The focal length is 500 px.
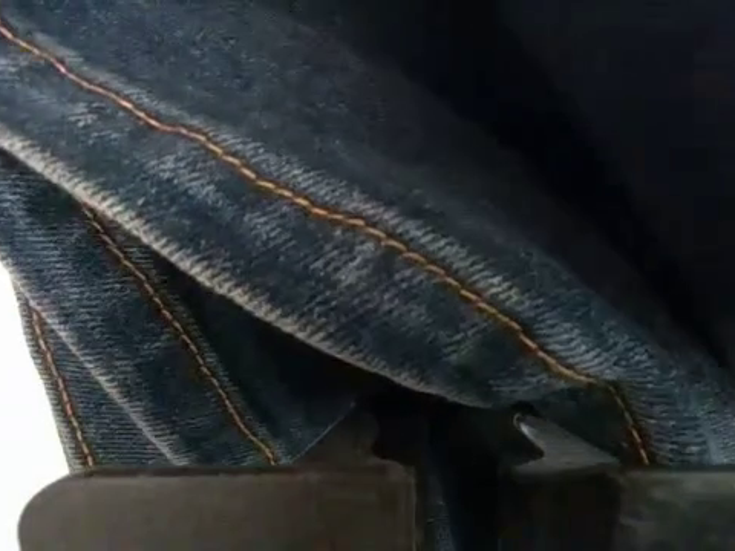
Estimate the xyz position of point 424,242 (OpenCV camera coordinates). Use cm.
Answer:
(0.8, -0.5, 6.9)

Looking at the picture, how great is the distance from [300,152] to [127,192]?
25 mm

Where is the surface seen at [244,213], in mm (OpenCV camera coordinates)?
(-17, -9, 70)

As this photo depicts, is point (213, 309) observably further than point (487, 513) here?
Yes

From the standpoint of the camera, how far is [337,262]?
0.070 m

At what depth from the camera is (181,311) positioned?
0.294 feet

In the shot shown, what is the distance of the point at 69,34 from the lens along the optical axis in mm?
78

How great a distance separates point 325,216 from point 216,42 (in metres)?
0.036

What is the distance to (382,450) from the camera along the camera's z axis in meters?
0.061

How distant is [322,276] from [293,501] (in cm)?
3.8

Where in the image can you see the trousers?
(406, 389)

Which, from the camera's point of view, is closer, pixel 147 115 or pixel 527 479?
pixel 527 479

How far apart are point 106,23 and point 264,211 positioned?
0.042 metres

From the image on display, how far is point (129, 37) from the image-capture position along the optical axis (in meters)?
0.079

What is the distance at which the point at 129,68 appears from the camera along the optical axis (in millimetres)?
77

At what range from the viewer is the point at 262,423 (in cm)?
9.3

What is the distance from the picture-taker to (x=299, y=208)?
70mm

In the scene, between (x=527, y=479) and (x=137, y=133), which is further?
(x=137, y=133)
